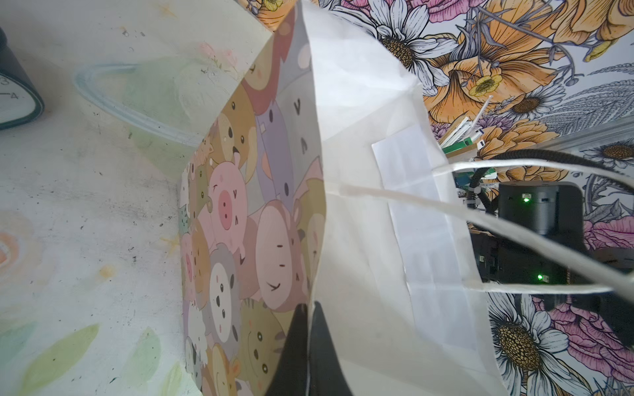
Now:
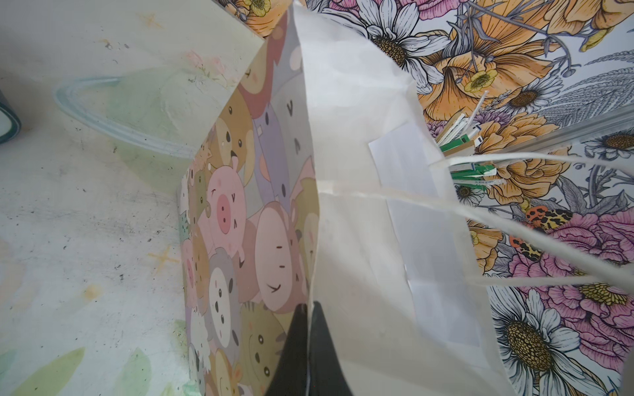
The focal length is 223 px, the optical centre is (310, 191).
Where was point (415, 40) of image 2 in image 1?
[423, 42]
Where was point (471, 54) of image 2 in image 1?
[477, 59]
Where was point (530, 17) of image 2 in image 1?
[537, 25]
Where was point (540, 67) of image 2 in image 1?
[544, 75]
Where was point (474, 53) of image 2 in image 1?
[481, 58]
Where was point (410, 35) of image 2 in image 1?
[419, 36]
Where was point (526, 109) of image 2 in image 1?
[528, 115]
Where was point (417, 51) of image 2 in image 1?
[425, 53]
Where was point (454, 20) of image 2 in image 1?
[462, 24]
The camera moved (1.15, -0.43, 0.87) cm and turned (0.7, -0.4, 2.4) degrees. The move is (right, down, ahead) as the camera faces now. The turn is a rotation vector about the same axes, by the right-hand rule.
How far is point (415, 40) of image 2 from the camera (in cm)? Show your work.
Match in image 1: (423, 42)
Lens distortion: small, but non-square pixels can throw off triangulation
Estimated depth ≈ 47.5 cm
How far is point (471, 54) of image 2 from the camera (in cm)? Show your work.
Match in image 1: (477, 59)
Lens distortion: small, but non-square pixels can throw off triangulation
Estimated depth ≈ 48.9 cm
